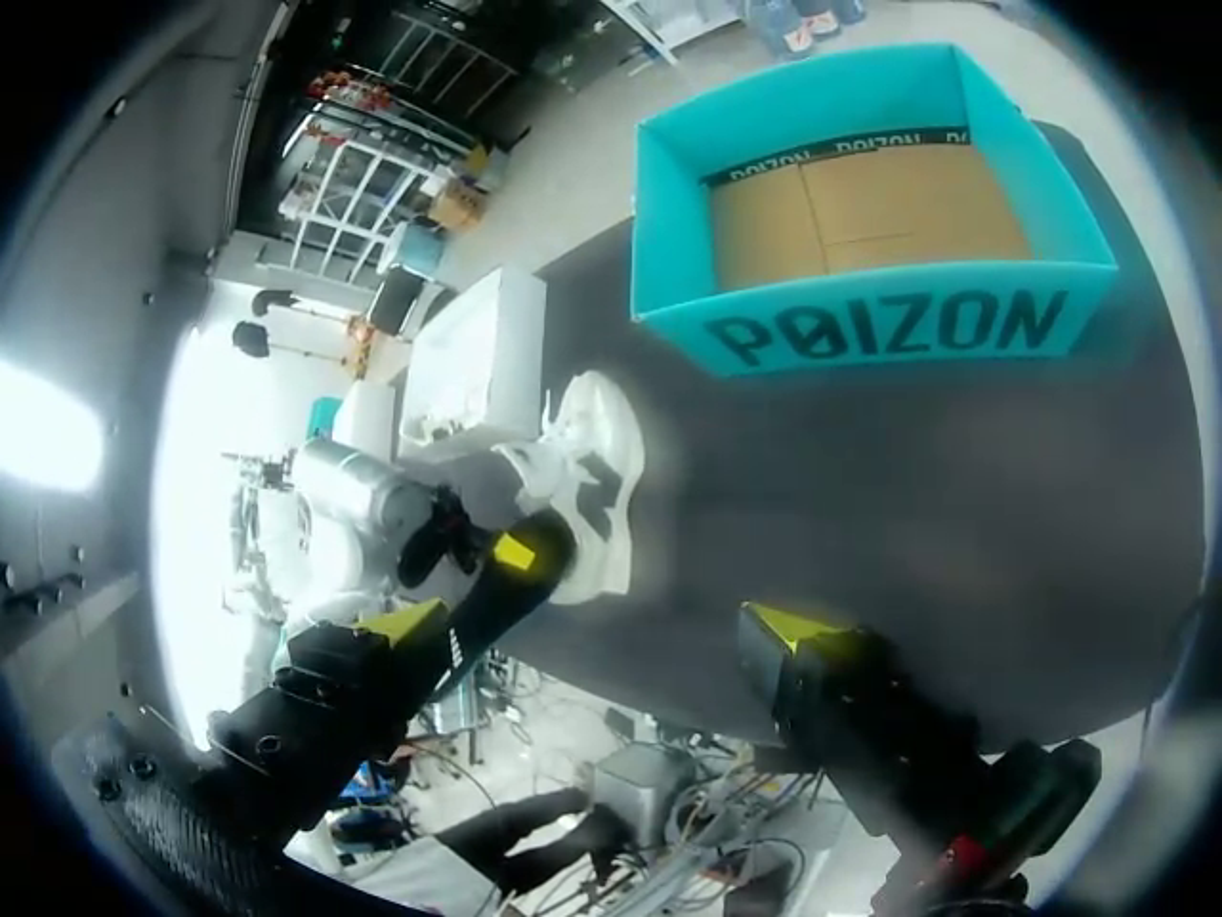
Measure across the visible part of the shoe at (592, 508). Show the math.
Real size ≈ 23.7 cm
Edge pixels: (557, 411), (624, 592)
Size in pixels = √((624 - 557)² + (592 - 411)²) = 193 px
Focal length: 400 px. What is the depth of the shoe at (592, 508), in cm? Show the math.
Distance = focal length × real size / size in pixels = 400 × 23.7 / 193 = 49.1 cm
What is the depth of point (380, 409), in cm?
114.4
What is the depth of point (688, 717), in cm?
39.3
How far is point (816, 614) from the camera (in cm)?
32.4
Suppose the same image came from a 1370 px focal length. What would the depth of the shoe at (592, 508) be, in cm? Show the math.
Distance = focal length × real size / size in pixels = 1370 × 23.7 / 193 = 168.2 cm
